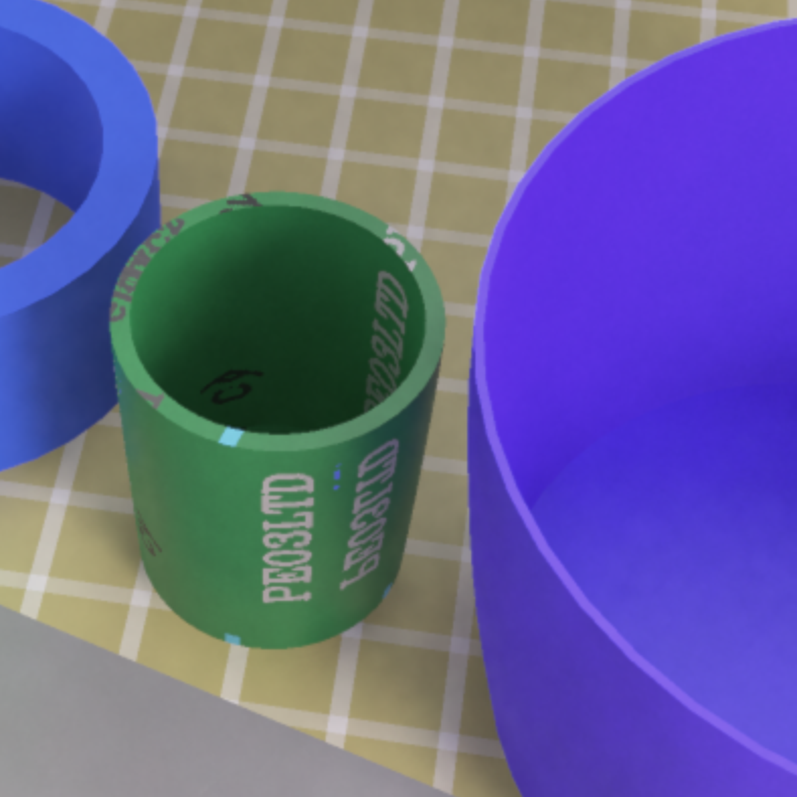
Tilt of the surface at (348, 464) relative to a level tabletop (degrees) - 89 degrees
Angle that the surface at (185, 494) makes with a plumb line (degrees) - 2 degrees
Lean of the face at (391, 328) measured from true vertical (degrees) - 2 degrees
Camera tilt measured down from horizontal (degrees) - 53 degrees
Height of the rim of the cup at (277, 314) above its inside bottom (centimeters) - 6 centimetres
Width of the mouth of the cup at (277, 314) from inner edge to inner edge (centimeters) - 5 centimetres
